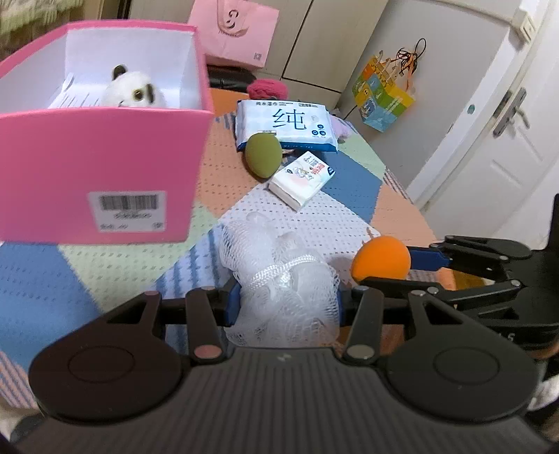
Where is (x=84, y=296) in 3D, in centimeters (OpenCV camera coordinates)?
(-13.0, 5.3, 12.9)

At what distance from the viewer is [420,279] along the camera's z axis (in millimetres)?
256

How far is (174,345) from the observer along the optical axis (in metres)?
0.14

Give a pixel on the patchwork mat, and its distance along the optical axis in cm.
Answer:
(349,182), 33.5 cm

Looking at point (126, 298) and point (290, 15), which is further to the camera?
point (290, 15)

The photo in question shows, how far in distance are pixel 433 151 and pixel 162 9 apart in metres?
1.09

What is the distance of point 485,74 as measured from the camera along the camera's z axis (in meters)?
0.52

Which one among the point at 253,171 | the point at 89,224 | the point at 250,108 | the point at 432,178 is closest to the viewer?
the point at 89,224

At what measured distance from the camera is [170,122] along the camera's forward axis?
110 millimetres

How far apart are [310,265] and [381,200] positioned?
9.59 inches

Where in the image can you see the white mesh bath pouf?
(283, 283)

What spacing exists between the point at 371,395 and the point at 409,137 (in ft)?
3.13

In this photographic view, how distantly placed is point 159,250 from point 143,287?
33 mm

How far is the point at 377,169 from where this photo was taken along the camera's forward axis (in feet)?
1.31

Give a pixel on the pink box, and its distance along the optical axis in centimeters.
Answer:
(101, 167), 11.2 centimeters

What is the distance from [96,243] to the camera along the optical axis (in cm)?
15.5

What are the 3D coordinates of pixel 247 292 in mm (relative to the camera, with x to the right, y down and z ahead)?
(-17, 37, 121)

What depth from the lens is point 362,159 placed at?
0.40 m

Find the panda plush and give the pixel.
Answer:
(130, 89)

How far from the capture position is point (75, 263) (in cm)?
14.0

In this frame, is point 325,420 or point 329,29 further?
point 329,29
